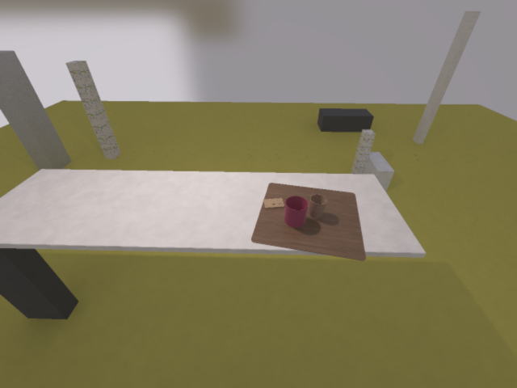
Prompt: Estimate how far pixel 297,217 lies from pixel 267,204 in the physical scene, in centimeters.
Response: 19

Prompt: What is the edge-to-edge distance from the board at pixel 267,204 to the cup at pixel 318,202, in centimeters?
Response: 11

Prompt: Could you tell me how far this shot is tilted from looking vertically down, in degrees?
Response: 53

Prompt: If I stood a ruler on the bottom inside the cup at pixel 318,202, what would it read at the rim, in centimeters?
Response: 8

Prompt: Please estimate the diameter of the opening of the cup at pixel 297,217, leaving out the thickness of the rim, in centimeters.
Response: 9

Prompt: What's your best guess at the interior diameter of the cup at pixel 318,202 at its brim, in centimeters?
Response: 7

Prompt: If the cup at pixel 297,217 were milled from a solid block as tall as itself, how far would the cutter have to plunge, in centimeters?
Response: 10

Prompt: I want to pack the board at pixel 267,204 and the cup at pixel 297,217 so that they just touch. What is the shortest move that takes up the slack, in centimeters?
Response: 5

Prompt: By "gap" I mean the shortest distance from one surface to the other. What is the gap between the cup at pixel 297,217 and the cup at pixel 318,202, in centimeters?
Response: 2

